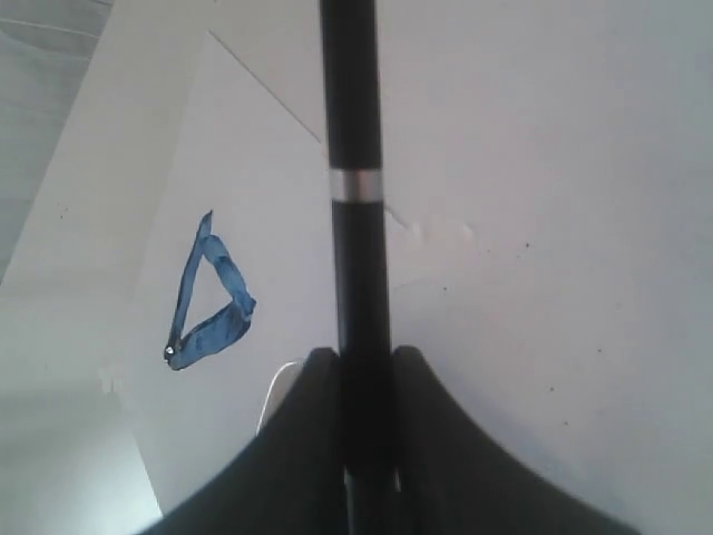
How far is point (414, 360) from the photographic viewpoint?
4.24 inches

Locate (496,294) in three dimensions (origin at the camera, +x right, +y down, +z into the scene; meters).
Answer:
(0.046, 0.017, 0.180)

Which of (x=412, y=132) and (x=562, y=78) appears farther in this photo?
(x=412, y=132)

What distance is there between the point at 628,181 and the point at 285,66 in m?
0.176

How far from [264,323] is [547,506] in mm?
234

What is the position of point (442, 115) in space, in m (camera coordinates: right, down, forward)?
(0.031, -0.046, 0.195)

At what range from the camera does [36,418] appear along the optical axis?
0.696m

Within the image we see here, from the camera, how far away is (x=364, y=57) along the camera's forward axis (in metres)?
0.094

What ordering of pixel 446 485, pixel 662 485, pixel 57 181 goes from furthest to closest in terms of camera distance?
pixel 57 181, pixel 662 485, pixel 446 485

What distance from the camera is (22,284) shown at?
742 millimetres

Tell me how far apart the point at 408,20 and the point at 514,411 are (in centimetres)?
14.4

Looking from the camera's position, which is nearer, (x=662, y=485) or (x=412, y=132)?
(x=662, y=485)

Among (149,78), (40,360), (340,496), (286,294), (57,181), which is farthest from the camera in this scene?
(40,360)

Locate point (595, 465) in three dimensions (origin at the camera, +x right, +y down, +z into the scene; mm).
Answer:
(68, 63, 156)

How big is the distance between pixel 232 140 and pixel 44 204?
0.453 meters

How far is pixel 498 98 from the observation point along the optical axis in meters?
0.178

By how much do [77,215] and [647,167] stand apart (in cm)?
53.4

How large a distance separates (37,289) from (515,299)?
67.2 centimetres

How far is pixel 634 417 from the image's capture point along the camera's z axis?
148 millimetres

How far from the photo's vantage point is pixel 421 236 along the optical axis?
203 mm

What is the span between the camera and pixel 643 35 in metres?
0.145

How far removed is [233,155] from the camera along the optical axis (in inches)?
12.17

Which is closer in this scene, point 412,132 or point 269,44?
point 412,132
